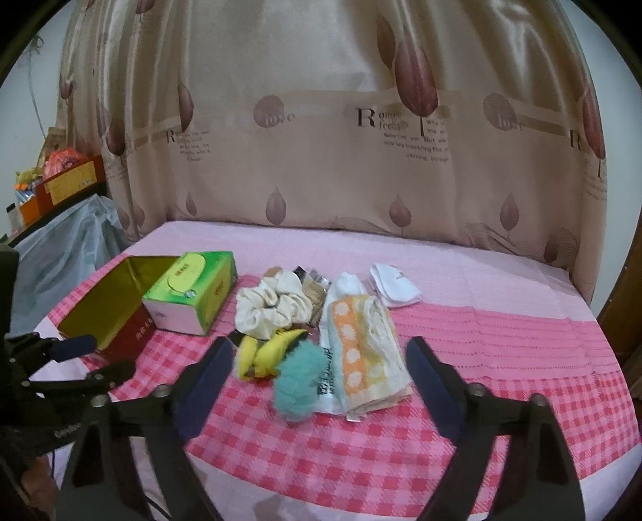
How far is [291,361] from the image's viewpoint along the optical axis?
20.9cm

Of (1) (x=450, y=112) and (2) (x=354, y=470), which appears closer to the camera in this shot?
(2) (x=354, y=470)

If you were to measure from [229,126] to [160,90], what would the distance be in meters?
0.31

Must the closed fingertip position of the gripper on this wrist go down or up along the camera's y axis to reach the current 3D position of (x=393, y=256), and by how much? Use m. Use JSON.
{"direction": "up", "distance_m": 0.065}

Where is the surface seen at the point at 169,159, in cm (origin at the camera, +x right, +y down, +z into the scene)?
(-45.8, -34.0, 59.8)

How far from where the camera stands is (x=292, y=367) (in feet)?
0.66

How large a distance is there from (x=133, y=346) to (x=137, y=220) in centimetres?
57.7

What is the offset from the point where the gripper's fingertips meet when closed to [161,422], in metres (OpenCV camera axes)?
(-0.051, 0.012, -0.073)

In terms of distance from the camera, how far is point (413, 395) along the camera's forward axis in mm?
225

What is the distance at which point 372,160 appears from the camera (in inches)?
17.63

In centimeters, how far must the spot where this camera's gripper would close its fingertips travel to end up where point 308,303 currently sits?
17.8

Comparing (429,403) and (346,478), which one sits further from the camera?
(346,478)

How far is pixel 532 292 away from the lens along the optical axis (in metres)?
0.34

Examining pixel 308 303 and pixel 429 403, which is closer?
pixel 429 403

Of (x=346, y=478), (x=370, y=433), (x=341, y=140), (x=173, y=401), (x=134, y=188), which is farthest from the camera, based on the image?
(x=134, y=188)

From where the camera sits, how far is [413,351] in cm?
10.6

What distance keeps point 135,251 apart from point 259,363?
0.57 m

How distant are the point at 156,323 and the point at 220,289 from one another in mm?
116

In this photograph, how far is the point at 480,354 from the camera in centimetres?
25.4

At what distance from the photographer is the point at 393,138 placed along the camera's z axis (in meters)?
0.40

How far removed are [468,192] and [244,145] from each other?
50.3cm

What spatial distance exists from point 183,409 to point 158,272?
455 mm

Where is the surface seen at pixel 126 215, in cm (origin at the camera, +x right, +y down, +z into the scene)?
(-66.3, -19.1, 64.4)

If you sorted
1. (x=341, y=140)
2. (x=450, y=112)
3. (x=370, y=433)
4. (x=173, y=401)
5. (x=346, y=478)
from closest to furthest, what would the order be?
(x=173, y=401) < (x=346, y=478) < (x=370, y=433) < (x=450, y=112) < (x=341, y=140)

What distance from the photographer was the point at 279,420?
0.21 meters

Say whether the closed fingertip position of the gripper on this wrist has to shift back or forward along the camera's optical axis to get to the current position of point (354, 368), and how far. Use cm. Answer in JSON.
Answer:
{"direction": "forward", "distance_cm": 8.6}

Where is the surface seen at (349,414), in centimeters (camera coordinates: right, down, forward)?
(2.7, 12.9, 19.5)
